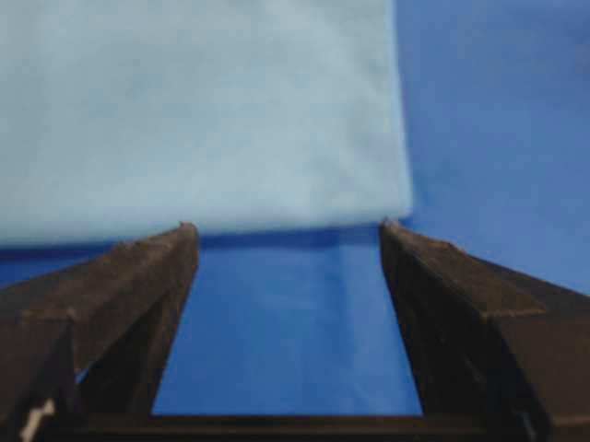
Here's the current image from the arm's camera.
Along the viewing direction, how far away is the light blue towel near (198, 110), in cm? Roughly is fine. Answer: About 27 cm
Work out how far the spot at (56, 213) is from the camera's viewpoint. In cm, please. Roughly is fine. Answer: About 26 cm
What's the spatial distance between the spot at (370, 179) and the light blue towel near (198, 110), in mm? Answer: About 85 mm
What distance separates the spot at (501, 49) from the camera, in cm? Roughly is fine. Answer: About 28 cm
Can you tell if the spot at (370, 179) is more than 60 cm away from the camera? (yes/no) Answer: No
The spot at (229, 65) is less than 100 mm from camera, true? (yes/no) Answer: No
